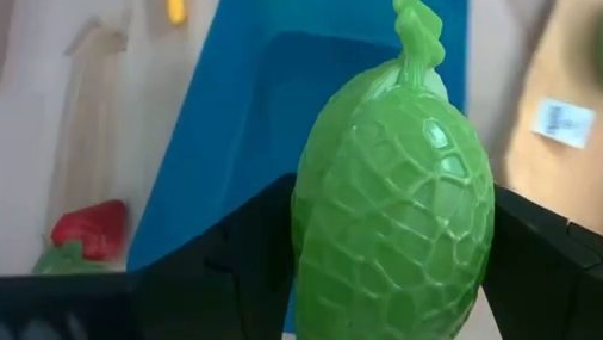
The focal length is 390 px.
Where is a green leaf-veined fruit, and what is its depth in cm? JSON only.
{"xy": [393, 202], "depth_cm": 7.1}
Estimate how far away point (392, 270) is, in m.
0.071
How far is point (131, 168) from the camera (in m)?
0.223
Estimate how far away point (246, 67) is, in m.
0.238
